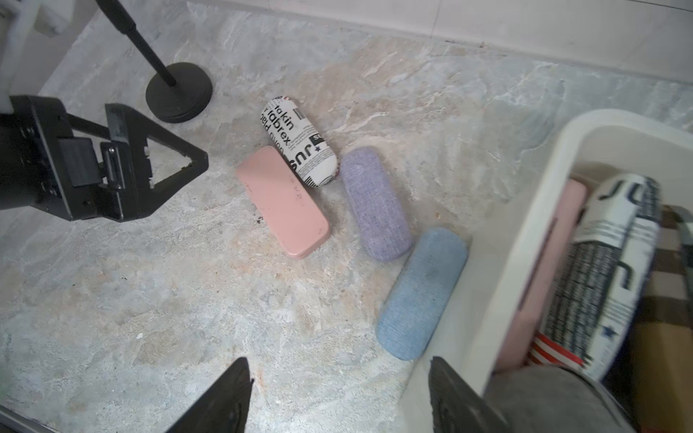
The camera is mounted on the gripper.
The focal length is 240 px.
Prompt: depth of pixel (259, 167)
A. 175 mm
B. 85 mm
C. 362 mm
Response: C

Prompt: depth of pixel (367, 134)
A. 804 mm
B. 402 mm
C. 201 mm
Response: B

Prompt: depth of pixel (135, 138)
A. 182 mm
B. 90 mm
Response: A

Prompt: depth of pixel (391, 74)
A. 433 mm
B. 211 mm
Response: A

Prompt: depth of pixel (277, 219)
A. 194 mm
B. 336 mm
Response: B

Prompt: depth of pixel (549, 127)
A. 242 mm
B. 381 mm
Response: B

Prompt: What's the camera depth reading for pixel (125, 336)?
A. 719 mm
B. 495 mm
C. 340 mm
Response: C

